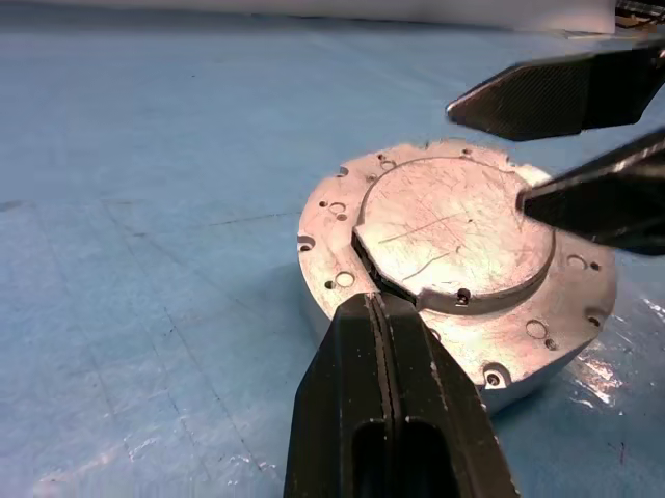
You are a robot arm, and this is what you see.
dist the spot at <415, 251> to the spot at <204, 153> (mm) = 159
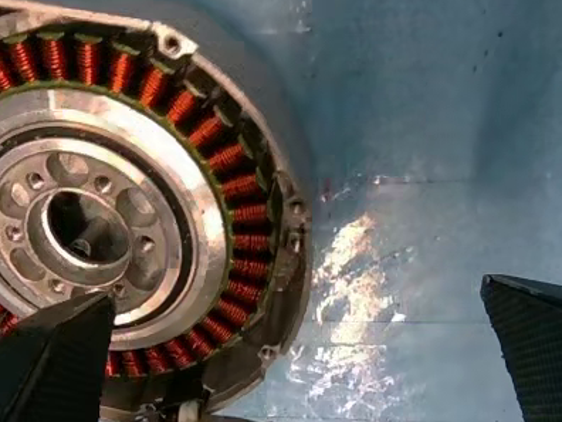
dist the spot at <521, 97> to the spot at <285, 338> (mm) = 69
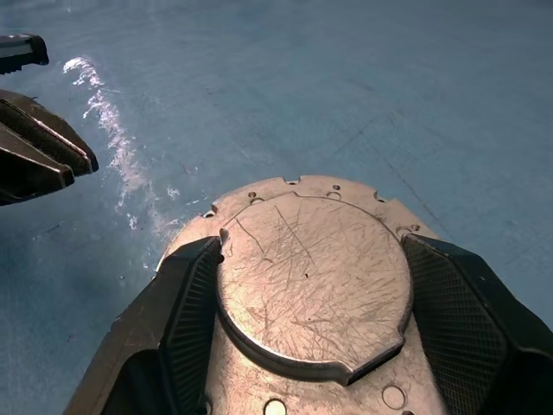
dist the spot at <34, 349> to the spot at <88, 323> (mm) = 20
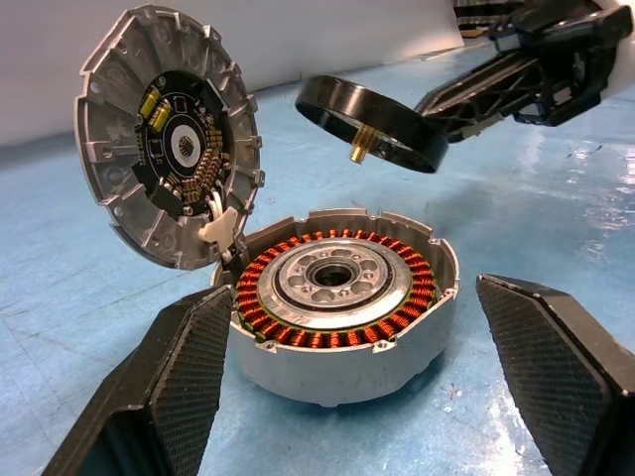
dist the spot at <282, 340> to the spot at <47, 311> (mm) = 122
